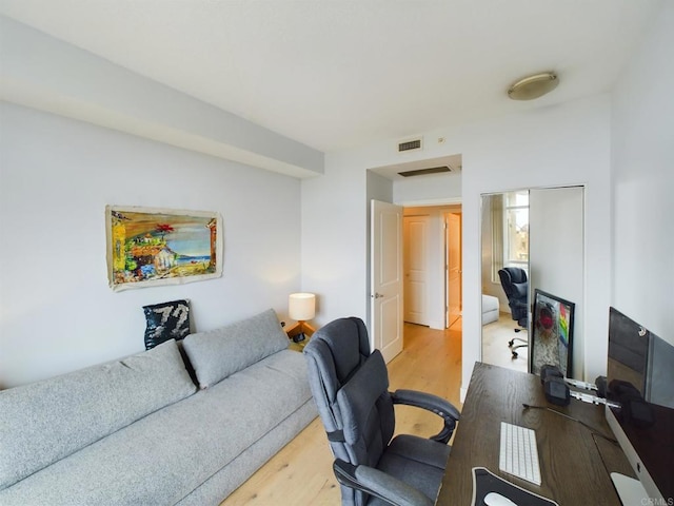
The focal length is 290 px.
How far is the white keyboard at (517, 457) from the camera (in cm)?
104.0
